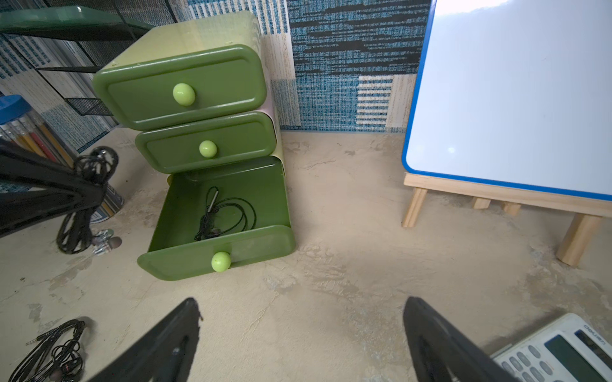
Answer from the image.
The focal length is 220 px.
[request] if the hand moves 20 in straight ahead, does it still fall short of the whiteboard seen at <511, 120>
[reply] no
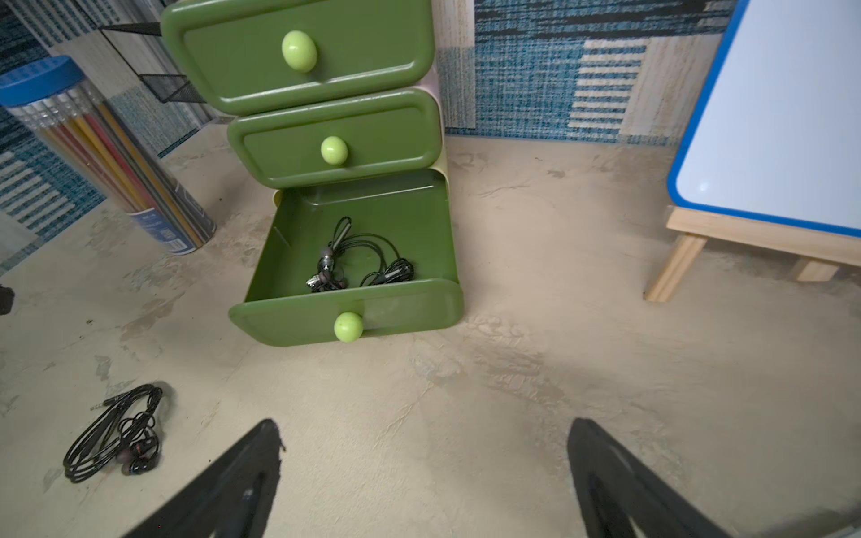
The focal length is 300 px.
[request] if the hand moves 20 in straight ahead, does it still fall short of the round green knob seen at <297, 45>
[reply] no
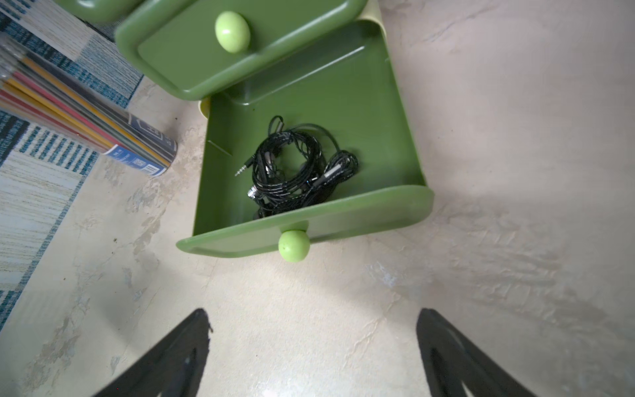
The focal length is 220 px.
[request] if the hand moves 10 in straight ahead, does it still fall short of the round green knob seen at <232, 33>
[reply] no
